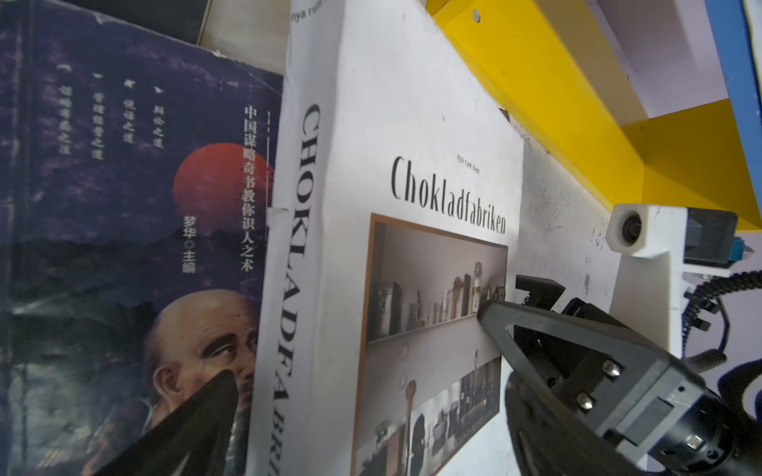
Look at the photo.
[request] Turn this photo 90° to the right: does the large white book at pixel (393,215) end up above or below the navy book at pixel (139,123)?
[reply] below
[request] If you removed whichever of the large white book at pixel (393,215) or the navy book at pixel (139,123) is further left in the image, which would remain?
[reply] the large white book
